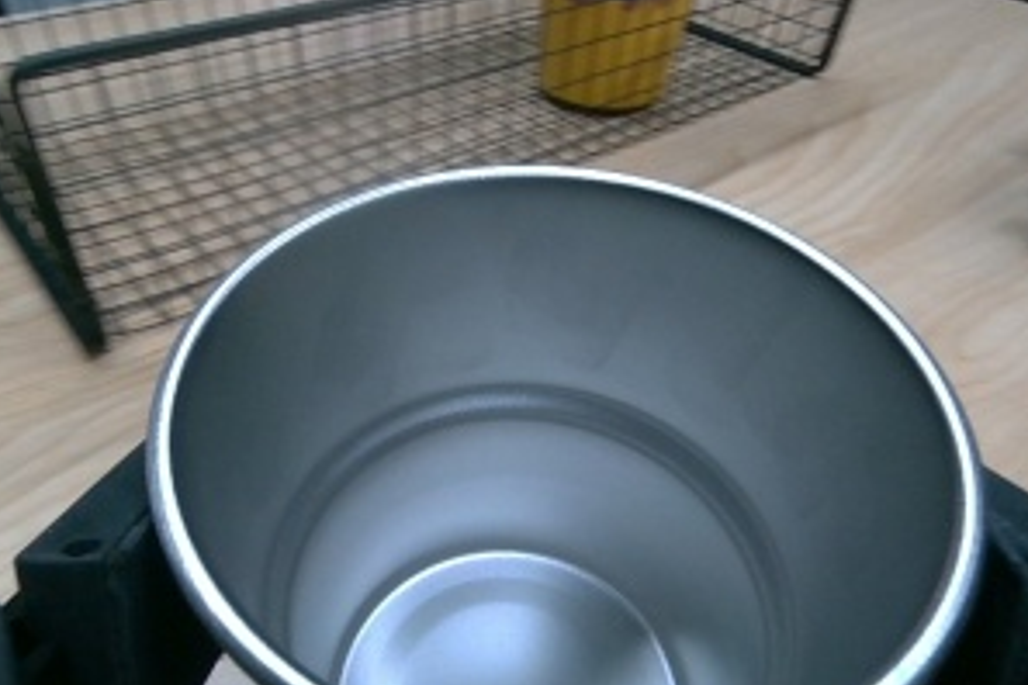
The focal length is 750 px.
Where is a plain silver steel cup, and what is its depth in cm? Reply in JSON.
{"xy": [565, 492], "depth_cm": 12.2}
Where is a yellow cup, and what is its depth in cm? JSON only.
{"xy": [610, 32], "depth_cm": 30.5}
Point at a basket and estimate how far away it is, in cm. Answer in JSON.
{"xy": [167, 119], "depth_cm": 32.2}
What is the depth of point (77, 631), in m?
0.07
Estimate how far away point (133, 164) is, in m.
0.29
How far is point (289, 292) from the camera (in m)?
0.09
